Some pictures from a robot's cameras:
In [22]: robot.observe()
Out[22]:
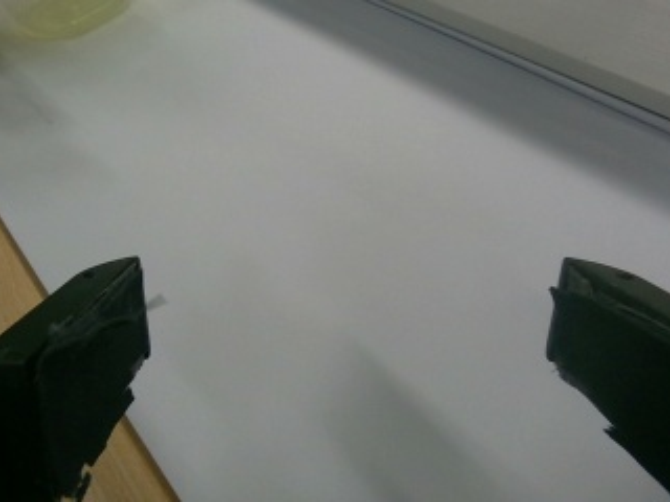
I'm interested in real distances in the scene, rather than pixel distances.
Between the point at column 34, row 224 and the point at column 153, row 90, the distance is 9.8cm.
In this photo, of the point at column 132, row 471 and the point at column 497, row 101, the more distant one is the point at column 497, row 101.
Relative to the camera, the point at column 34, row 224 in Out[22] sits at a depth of 19.6cm.
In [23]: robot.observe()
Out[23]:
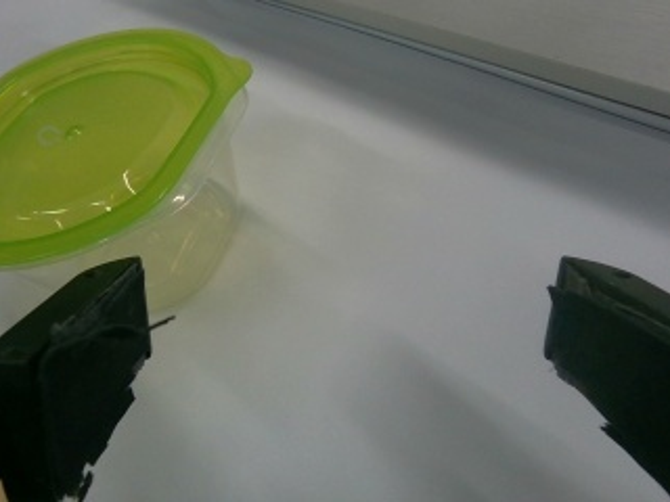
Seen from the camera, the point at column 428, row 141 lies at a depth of 19.8cm.
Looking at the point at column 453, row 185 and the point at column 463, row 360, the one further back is the point at column 453, row 185.
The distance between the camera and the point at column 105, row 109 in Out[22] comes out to 23.8cm.
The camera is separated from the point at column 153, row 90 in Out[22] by 24.6cm.
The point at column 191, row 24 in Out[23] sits 28.8cm from the camera.
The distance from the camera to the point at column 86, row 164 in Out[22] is 21.6cm.
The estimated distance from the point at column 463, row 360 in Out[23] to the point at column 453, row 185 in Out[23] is 7.2cm.
